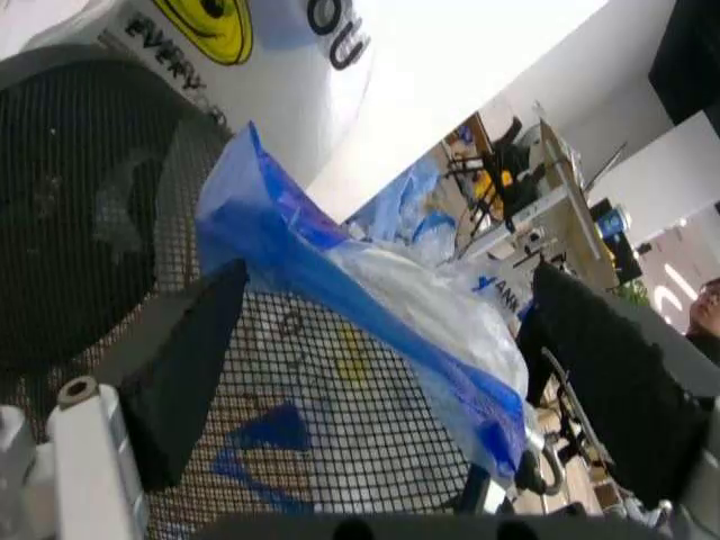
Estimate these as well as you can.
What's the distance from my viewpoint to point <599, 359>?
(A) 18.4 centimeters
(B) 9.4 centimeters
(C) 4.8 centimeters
(B) 9.4 centimeters
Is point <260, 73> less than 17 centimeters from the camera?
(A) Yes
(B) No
(B) No
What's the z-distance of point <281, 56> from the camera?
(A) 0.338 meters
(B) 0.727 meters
(A) 0.338 meters
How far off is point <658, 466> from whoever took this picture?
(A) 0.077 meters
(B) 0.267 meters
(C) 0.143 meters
(A) 0.077 meters
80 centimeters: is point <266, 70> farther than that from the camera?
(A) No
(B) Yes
(A) No
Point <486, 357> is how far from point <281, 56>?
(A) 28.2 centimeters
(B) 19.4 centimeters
(A) 28.2 centimeters
